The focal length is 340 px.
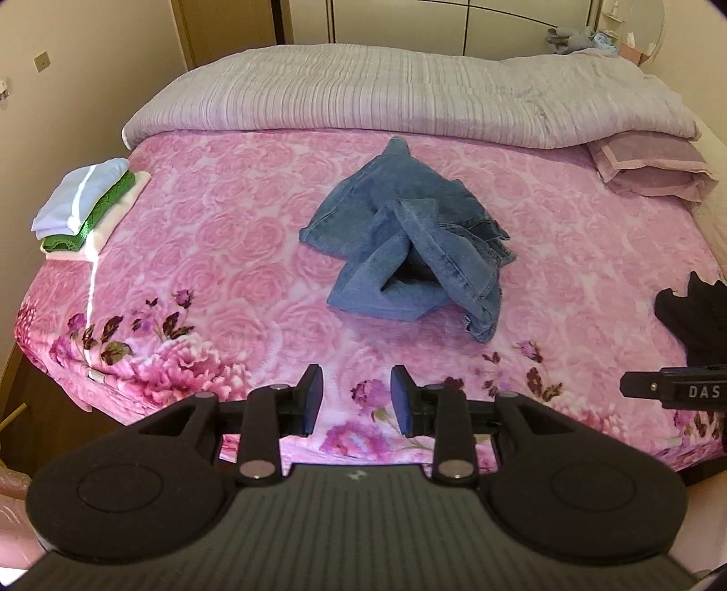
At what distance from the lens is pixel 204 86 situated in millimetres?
819

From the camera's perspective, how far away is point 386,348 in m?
0.511

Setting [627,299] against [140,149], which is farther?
[140,149]

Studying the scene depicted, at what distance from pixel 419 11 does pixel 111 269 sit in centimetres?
190.6

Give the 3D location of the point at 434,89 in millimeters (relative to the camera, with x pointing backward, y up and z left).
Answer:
(-821, 594, -186)

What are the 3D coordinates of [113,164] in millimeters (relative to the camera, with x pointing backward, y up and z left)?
(-636, 344, 636)

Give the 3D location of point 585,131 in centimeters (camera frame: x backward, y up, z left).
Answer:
(-74.2, 48.0, -61.3)

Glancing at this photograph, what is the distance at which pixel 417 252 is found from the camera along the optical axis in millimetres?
465

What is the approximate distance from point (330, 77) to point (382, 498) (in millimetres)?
1028

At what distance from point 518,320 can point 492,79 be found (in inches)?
33.31

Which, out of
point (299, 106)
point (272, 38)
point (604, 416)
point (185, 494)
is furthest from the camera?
point (272, 38)

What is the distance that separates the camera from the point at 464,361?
50.2 centimetres

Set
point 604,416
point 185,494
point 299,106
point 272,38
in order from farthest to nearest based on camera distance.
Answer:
point 272,38
point 299,106
point 604,416
point 185,494

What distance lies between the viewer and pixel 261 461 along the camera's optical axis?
66 millimetres

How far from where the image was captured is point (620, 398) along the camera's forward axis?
17.97 inches

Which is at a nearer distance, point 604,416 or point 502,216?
point 604,416

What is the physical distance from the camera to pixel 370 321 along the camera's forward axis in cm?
53.6

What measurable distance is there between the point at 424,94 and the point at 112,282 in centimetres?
89.0

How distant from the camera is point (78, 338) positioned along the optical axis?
0.505m

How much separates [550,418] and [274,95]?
985 millimetres

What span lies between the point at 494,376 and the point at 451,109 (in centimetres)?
68.7

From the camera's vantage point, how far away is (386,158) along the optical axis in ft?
2.096

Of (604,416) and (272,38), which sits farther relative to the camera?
(272,38)
